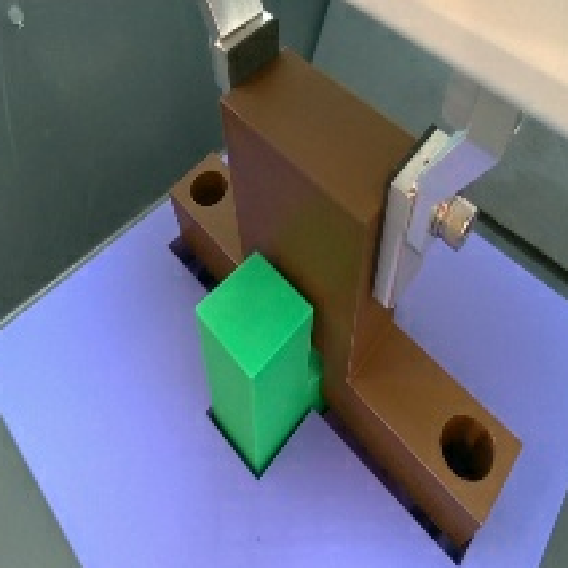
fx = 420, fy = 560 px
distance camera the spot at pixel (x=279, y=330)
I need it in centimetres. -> Close to 14.2 centimetres.
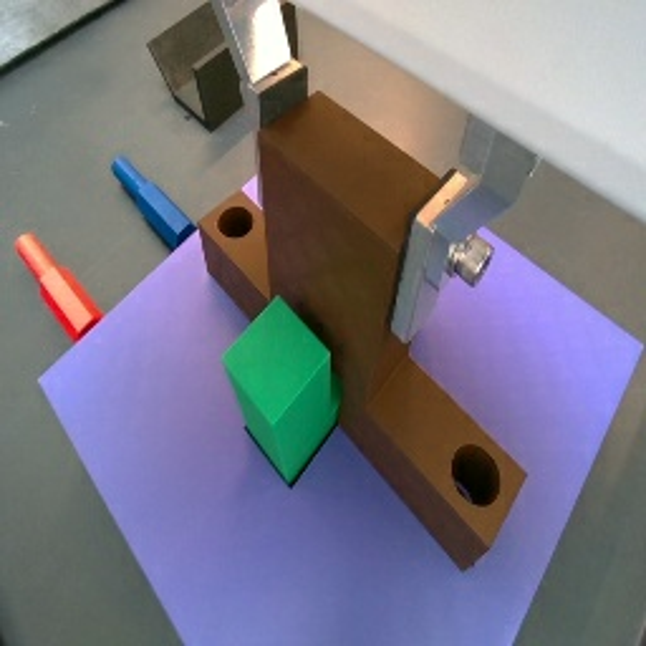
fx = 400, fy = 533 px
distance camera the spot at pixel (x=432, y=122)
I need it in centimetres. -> Close to 36.5 centimetres.
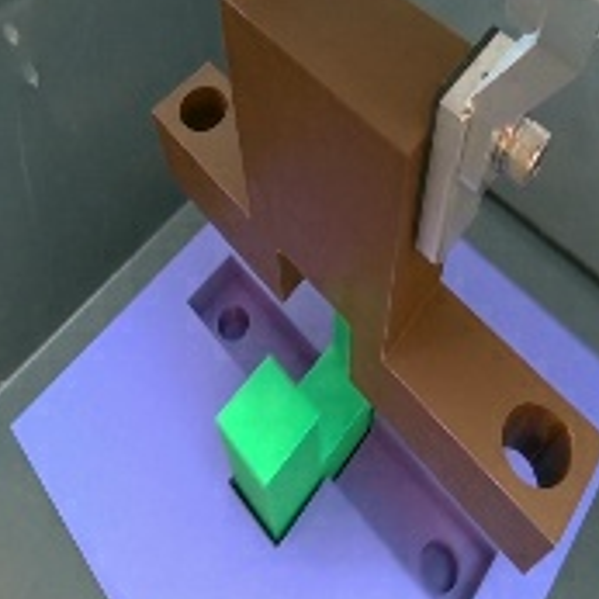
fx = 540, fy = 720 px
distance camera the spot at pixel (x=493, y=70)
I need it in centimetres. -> Close to 9.9 centimetres.
